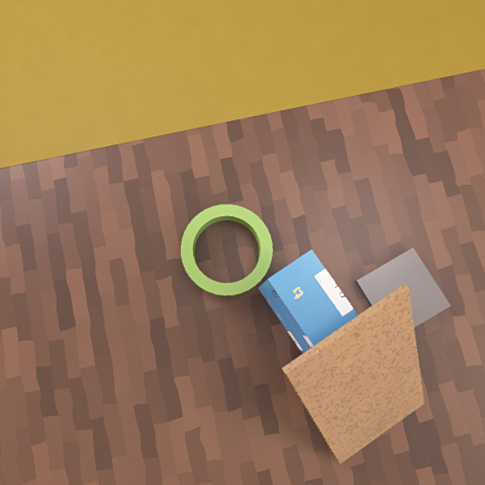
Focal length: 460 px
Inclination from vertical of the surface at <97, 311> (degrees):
90
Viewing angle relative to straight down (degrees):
9
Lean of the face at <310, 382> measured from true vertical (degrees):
38
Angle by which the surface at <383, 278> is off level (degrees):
0
